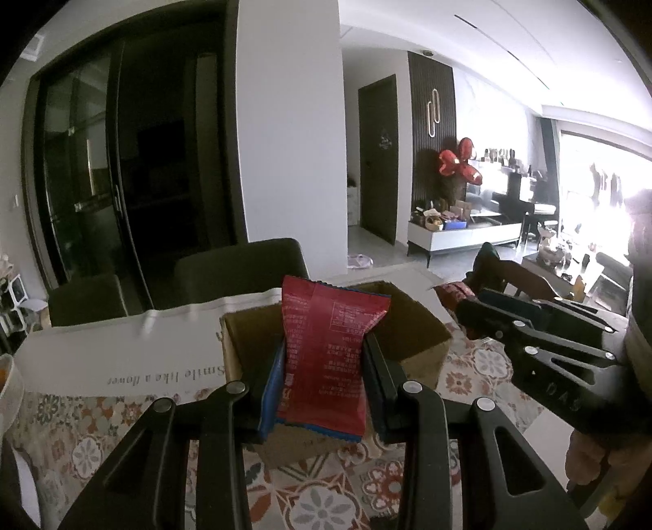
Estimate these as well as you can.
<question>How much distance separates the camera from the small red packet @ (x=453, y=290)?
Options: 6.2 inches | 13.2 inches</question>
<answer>6.2 inches</answer>
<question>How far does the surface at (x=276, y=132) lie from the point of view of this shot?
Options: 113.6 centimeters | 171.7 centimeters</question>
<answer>113.6 centimeters</answer>
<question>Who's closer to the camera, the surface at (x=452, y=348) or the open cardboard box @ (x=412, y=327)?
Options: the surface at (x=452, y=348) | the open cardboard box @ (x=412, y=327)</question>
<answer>the open cardboard box @ (x=412, y=327)</answer>
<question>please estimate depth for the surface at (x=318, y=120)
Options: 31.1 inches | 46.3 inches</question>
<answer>46.3 inches</answer>
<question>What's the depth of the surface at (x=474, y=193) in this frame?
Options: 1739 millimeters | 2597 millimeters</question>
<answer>2597 millimeters</answer>
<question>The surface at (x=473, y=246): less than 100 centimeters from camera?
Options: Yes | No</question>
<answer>No</answer>
